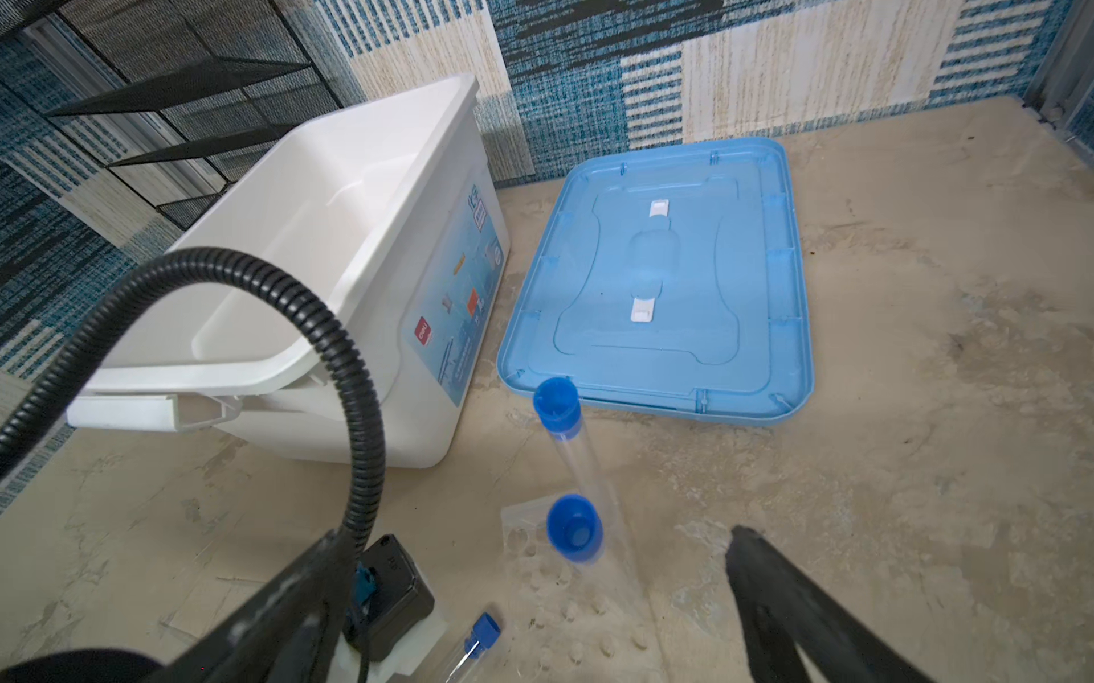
Q: From this view, does the blue lid at 662,311 appear narrower than 20 in?
A: yes
Q: Which horizontal direction should the white bin at 366,205 be moved so that it is in the centre of the image, not off to one side?
A: right
Q: To bring the white bin at 366,205 to the blue lid at 662,311, should the robot move it toward the left or the right side of the image?
A: right
